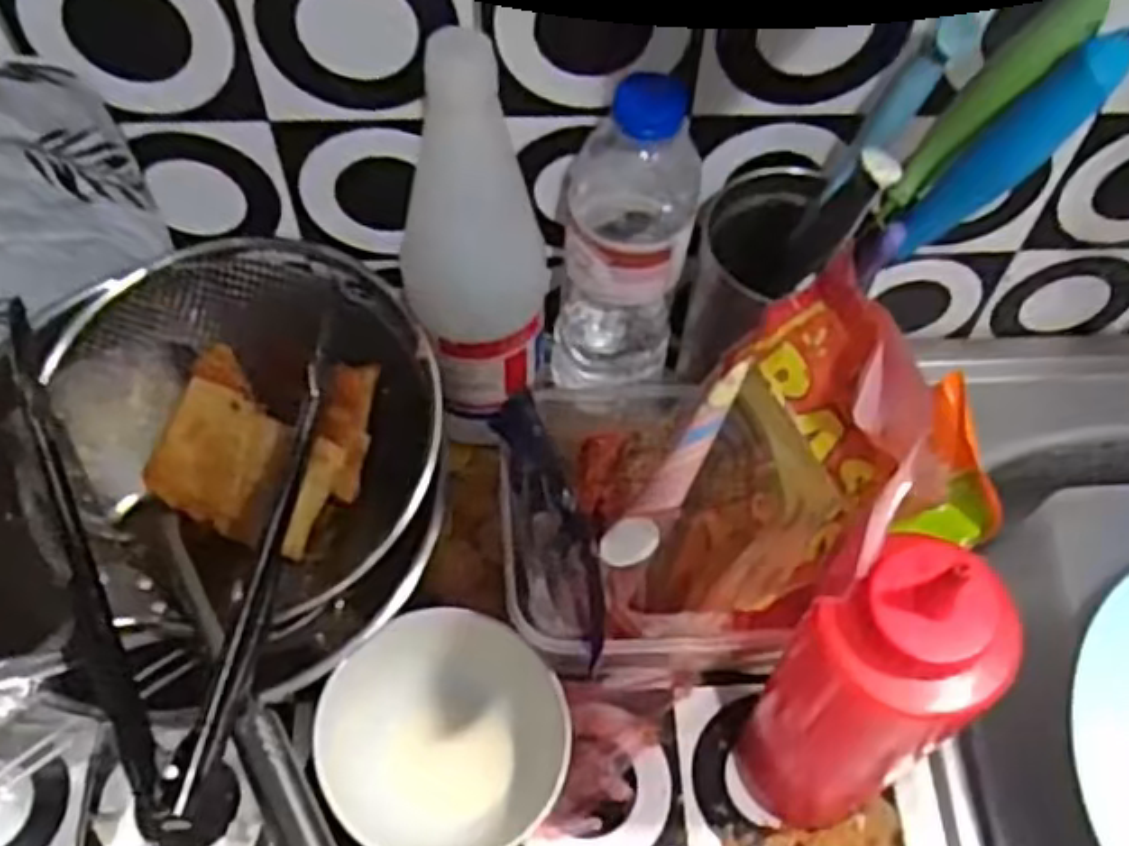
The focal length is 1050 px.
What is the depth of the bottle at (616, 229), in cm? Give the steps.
Edge pixels: (641, 72), (609, 386)
Physical size ≈ 16.2 cm
Size in the image = √((641 - 609)² + (386 - 72)²) = 316 px
Depth = focal length × physical size / size in the image = 1050 × 16.2 / 316 = 53.8 cm
